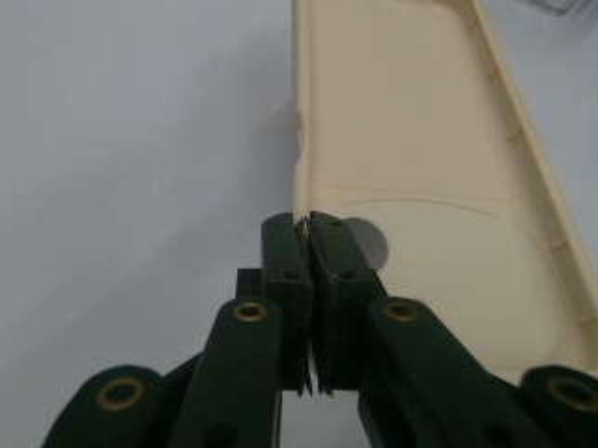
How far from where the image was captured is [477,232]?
0.114 m

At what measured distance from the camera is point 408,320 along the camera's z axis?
6.8cm

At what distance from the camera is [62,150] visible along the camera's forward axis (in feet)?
0.595

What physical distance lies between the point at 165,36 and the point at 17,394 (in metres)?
0.195

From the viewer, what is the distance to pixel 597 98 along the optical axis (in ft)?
0.795

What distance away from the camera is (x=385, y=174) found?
123 millimetres

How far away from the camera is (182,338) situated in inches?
5.81

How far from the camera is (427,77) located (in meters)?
0.159

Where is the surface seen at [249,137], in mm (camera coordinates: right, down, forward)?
(-25, -43, 199)

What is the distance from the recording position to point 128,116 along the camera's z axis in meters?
0.195

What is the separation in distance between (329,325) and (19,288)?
135 millimetres

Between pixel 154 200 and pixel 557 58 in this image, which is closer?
pixel 154 200

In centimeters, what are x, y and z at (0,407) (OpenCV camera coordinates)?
(-10.1, 6.3, 12.8)

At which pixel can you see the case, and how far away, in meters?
(425, 168), 0.127 meters

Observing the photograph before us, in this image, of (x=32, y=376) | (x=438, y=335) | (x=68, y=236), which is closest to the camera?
(x=438, y=335)

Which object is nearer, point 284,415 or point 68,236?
point 284,415

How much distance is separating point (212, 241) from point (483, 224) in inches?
4.01

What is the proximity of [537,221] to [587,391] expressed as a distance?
0.070 metres
